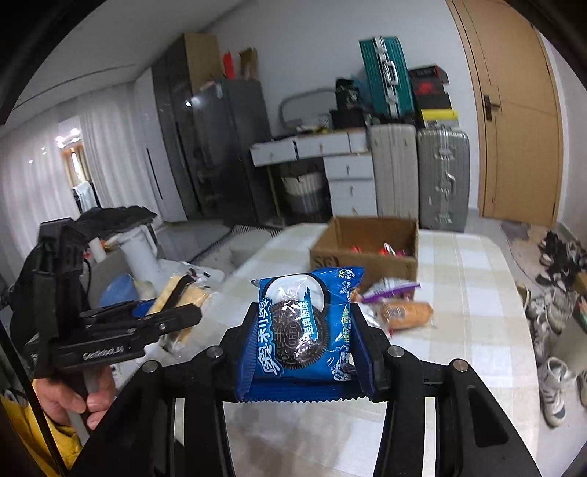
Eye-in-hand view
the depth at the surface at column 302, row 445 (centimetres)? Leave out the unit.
20.4
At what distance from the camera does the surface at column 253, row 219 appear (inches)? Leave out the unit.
83.1
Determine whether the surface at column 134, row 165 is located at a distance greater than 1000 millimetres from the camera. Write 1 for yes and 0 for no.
1
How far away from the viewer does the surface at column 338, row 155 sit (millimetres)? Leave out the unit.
1448
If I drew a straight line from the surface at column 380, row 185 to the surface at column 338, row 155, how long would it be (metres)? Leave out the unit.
0.358
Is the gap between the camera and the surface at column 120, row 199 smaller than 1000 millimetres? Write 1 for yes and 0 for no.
0
